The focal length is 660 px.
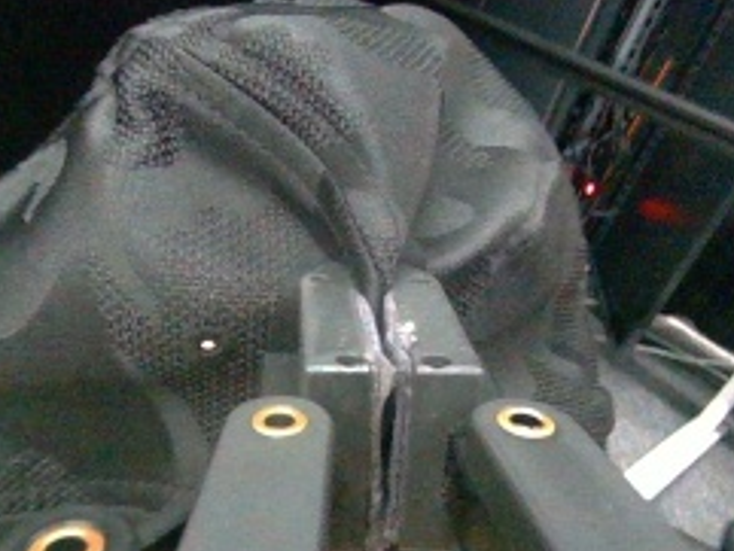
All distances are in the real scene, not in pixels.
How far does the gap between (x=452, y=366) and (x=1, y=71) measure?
1161 mm

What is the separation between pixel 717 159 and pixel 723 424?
2.237 feet

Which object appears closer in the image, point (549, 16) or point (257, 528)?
point (257, 528)

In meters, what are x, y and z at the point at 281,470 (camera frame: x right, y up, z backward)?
(-0.009, -0.019, -0.065)

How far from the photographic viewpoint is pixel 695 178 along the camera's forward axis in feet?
5.254

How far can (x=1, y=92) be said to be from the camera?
3.399 ft

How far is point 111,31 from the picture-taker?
3.680 feet

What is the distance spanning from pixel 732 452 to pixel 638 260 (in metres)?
0.516

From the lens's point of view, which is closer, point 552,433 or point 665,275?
point 552,433

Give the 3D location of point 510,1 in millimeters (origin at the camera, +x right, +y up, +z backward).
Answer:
(274, 534, -1333)

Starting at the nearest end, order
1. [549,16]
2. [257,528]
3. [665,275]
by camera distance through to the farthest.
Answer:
[257,528] < [549,16] < [665,275]

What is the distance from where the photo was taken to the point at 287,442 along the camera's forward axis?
0.070 m

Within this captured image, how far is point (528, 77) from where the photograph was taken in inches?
51.38

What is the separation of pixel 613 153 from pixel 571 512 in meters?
2.034

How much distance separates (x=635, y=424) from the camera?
65.89 inches

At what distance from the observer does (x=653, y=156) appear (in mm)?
1887

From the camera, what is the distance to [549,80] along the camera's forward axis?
49.76 inches

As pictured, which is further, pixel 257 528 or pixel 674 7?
pixel 674 7

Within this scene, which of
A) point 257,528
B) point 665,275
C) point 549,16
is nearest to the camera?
point 257,528

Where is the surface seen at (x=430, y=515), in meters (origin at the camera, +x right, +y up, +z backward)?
(0.008, -0.031, -0.085)

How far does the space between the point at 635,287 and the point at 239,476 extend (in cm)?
180.6

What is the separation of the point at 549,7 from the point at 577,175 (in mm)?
778

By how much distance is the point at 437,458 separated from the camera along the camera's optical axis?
0.084m
